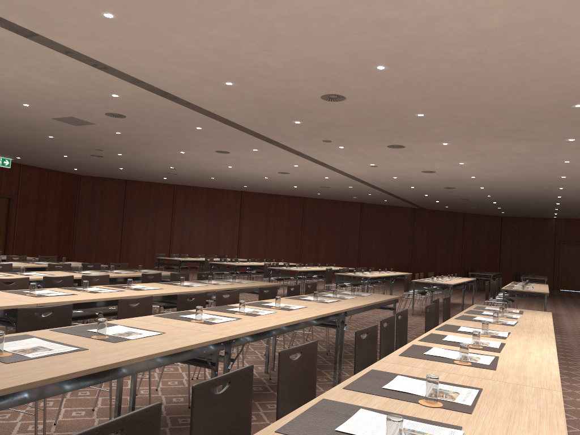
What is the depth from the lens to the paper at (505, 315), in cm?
583.6
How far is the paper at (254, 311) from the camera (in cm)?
475.6
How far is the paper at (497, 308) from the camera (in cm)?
643.2
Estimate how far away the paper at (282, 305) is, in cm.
532.8
